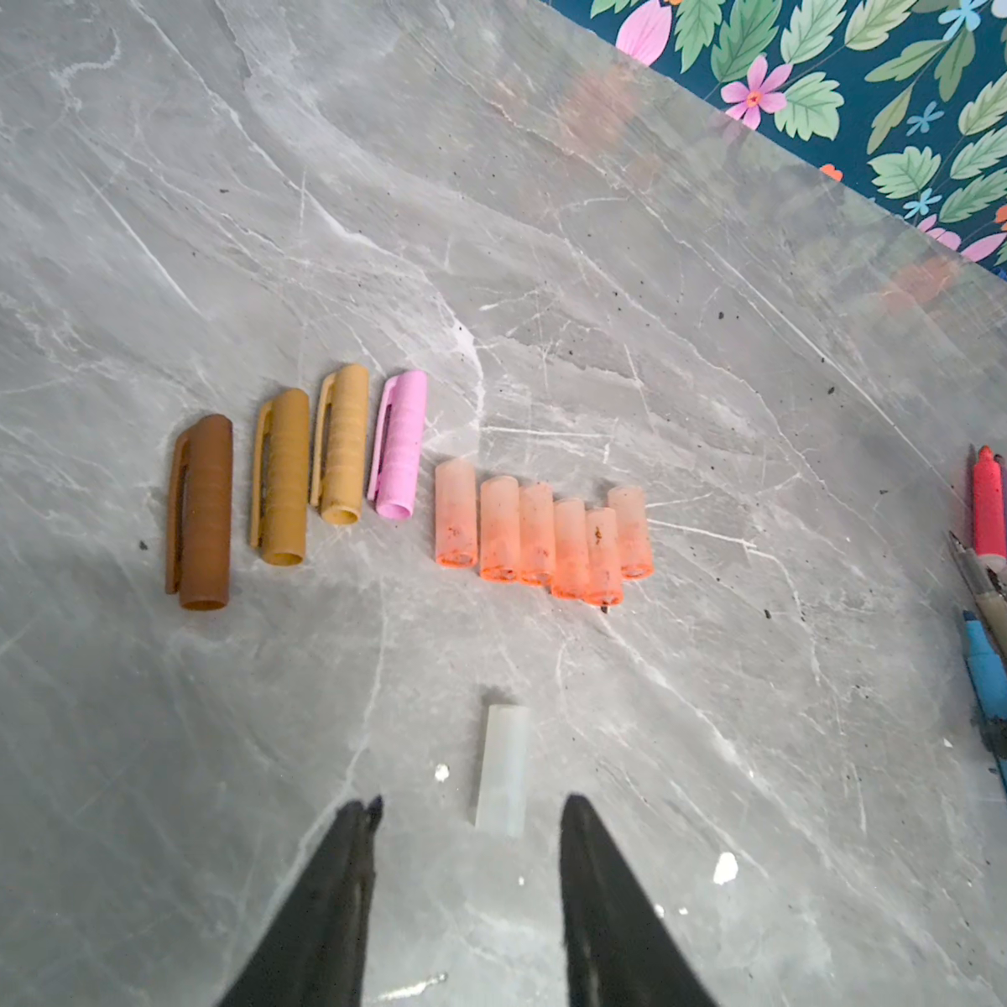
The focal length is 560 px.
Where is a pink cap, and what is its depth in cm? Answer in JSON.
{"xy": [393, 473], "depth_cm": 20.2}
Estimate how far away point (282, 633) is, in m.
0.175
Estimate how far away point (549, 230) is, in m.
0.313
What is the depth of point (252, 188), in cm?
23.4
